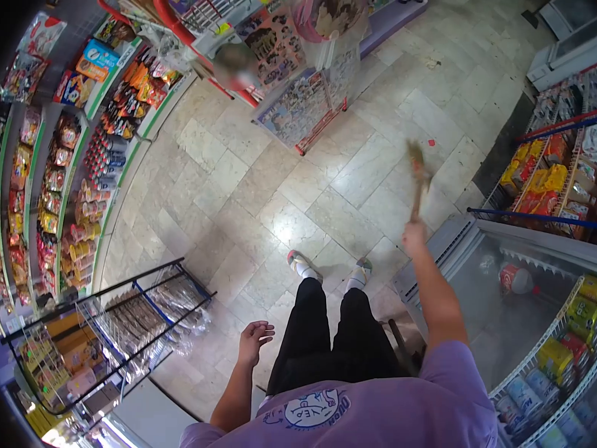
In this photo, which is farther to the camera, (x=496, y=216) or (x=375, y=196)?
(x=375, y=196)

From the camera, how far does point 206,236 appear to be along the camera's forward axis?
4.410 ft

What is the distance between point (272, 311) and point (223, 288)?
0.337m

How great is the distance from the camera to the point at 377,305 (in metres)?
1.238

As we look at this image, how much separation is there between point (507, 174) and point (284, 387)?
1.428m

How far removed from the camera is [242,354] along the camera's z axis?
1.566 ft

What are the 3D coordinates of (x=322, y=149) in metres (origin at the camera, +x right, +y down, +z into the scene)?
(0.123, -0.398, 1.183)

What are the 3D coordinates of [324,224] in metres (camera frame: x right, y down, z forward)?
(0.140, 0.002, 1.221)

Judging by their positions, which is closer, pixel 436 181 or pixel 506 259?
pixel 506 259

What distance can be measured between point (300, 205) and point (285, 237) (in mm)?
194

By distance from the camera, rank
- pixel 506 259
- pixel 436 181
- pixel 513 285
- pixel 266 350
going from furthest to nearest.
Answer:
pixel 266 350
pixel 436 181
pixel 506 259
pixel 513 285

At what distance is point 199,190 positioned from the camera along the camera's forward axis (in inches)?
52.56

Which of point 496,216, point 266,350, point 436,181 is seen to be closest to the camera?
point 496,216

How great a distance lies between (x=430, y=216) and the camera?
1.092m

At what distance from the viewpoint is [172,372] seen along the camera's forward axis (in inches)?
62.88

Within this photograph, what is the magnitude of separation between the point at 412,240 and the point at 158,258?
1.642 meters

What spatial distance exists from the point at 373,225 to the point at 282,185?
540mm

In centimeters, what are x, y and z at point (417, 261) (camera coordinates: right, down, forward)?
(28.0, 8.8, 48.5)

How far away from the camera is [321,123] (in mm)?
1016

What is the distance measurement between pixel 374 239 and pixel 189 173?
1.185 m

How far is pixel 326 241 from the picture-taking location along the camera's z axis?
4.002 feet

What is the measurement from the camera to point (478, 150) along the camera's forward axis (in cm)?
100.1
